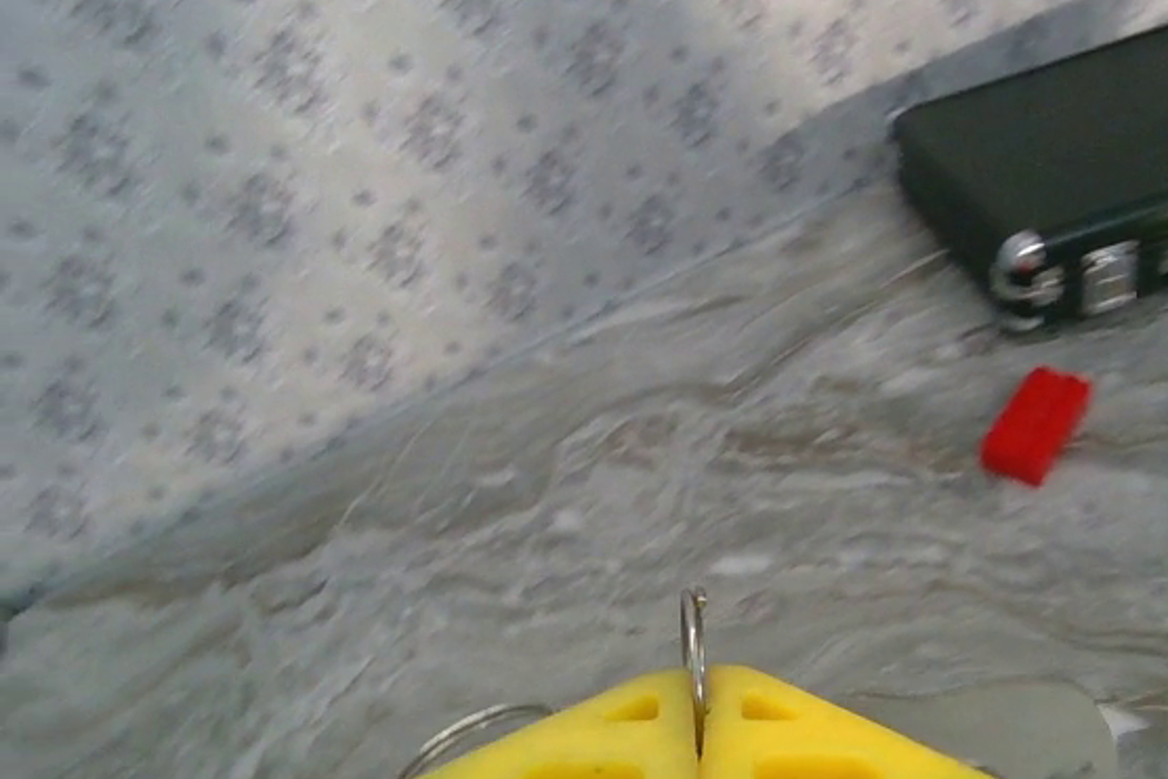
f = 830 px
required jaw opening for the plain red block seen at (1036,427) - 3.5 cm
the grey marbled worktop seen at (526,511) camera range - 49.8 cm
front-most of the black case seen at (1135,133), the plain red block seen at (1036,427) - the plain red block
